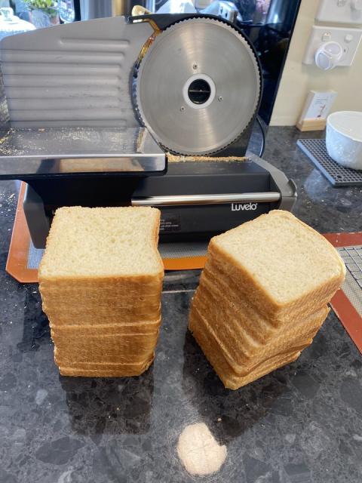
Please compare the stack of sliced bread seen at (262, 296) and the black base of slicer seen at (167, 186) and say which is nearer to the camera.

The stack of sliced bread.

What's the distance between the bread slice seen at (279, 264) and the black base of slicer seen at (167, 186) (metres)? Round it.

0.18 m.

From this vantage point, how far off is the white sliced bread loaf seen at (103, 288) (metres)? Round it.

0.47 m.

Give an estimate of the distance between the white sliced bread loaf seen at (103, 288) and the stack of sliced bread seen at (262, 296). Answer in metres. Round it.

0.14 m.

